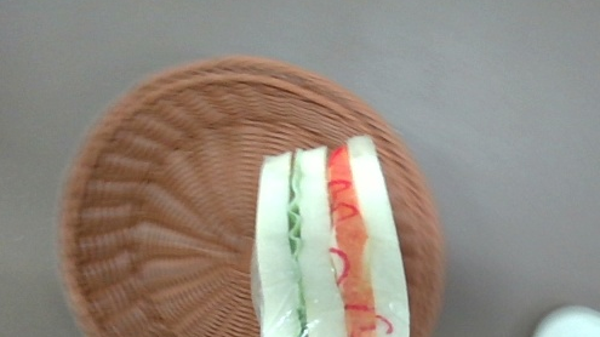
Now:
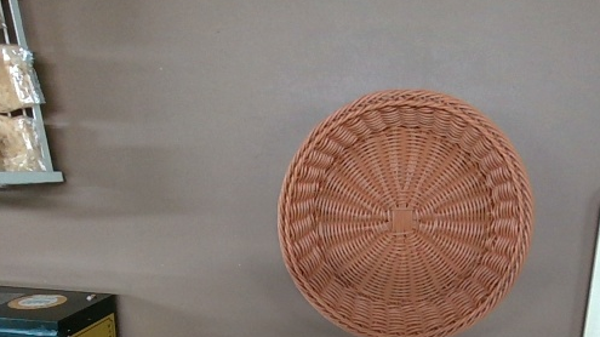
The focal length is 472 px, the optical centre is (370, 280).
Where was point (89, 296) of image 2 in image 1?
out of view
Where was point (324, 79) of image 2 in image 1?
[207, 15]
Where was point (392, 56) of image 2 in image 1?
[314, 17]
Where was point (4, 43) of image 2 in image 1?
out of view
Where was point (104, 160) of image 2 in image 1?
out of view
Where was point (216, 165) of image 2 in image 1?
[16, 83]
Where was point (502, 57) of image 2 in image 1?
[470, 76]
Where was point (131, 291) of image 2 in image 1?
out of view
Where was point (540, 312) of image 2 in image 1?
out of view
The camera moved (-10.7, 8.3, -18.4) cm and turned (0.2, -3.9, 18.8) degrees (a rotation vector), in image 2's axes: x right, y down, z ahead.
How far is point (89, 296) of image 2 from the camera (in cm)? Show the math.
Match in image 1: out of view, so can't triangulate
Depth by eye ≈ 60.9 cm
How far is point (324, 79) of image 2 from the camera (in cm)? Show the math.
Match in image 1: (207, 15)
Lens distortion: small
Corrected for the turn = (207, 15) rotated by (-0.2, 3.9, -18.8) degrees = (168, 84)
Shift in x = 168 − 324 = -156 px
Pixels from centre = 168 − 370 = -202 px
Depth = (focal length × move right − pixels from centre × move ahead) / shift = (472 × (-10.7) − (-202) × (-18.4)) / (-156) = (-5050.4 − 3716.8) / (-156) = -8767.2 / (-156) = 56.2 cm
